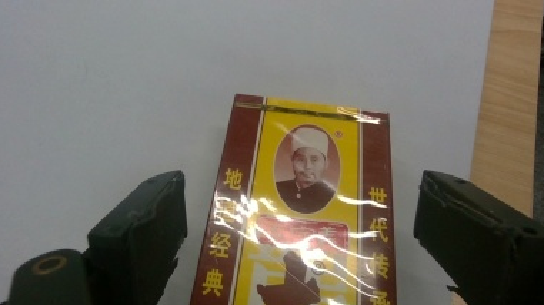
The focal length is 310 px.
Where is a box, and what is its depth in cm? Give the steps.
Position in the image: (296, 280)
Opposite edges: (208, 217), (391, 221)
Apparent size = √((391 − 208)² + (221 − 217)²) = 183 px
Real size ≈ 5.7 cm
Depth = focal length × real size ÷ apparent size = 310 × 5.7 ÷ 183 = 9.7 cm
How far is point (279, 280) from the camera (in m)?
0.089
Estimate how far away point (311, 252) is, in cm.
9.3
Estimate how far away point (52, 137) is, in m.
0.137
